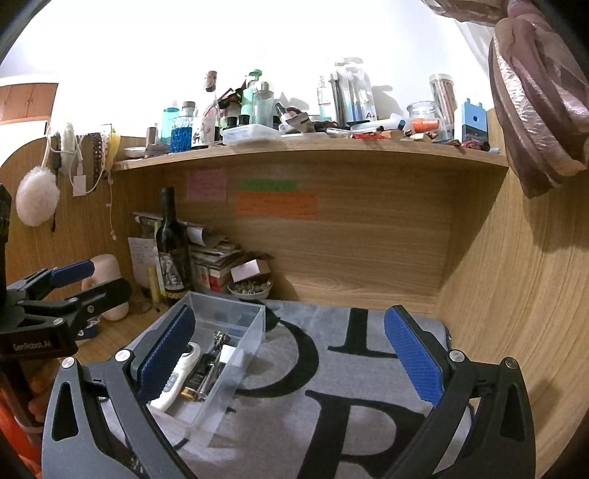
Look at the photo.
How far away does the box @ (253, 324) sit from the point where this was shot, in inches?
14 inches

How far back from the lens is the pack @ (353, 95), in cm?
38 centimeters

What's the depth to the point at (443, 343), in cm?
33 centimeters

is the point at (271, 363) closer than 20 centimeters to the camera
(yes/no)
no

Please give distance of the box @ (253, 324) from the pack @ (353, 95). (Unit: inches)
19 inches

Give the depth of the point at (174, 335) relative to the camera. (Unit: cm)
9 centimeters

